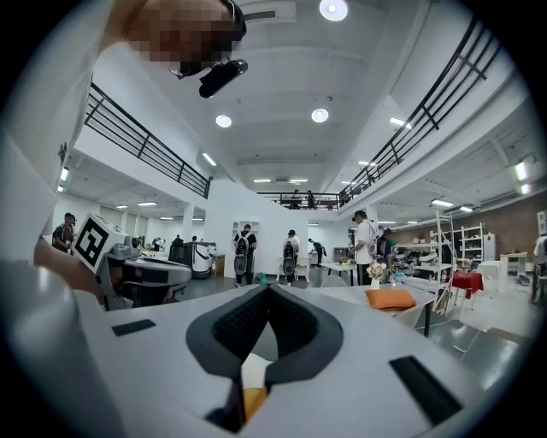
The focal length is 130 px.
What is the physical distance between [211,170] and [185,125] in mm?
3501

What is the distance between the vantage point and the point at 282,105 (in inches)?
145.73

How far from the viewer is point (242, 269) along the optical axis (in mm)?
2977

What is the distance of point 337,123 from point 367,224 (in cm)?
474.5

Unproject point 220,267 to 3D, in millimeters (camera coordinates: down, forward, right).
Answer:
(1466, 3904, -1630)

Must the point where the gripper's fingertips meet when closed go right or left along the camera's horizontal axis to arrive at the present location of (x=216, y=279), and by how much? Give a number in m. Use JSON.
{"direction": "left", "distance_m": 1.574}

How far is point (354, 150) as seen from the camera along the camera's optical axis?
4280 millimetres

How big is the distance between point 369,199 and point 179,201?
599.2 cm

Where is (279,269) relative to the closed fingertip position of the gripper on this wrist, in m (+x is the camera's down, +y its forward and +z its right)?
(1.458, 3.823, 0.301)

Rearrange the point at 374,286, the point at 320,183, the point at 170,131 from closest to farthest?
the point at 374,286
the point at 170,131
the point at 320,183

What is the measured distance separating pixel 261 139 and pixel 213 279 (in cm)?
599.8

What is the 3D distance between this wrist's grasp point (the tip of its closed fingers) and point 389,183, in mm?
3752

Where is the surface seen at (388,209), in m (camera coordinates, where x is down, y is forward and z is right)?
(-0.490, 3.922, 4.501)

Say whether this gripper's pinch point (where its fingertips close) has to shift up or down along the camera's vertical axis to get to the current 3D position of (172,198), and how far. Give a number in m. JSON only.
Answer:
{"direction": "up", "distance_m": 0.808}

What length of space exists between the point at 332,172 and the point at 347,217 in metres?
2.880

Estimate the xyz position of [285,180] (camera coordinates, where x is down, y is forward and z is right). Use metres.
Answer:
(-2.864, 8.559, 1.046)

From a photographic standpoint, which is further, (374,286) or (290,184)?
(290,184)

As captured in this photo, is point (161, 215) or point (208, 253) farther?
point (161, 215)

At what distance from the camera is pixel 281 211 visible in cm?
448.7

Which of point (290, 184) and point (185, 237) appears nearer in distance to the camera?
point (185, 237)

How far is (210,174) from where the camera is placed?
7177 mm

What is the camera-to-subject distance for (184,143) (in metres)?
3.945

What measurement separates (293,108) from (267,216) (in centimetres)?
413.3

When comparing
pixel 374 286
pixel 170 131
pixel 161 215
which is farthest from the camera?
pixel 161 215

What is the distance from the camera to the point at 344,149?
4.670m

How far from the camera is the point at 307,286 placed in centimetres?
327.1

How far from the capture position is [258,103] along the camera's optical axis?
11.967 ft
